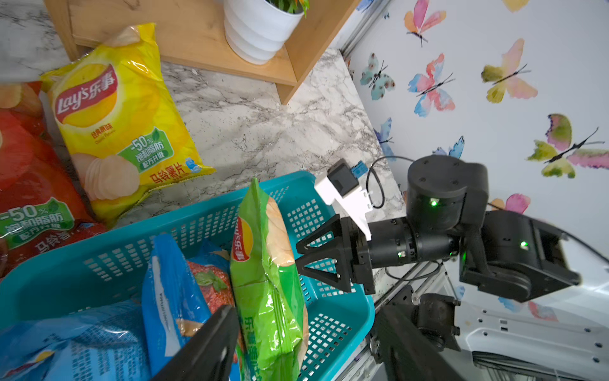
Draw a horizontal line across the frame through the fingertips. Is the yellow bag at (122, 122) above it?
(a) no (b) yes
b
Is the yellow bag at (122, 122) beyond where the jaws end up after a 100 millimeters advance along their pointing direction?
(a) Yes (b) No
a
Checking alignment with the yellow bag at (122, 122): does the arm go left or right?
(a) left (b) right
a
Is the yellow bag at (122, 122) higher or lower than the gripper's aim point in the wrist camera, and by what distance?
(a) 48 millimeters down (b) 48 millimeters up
b
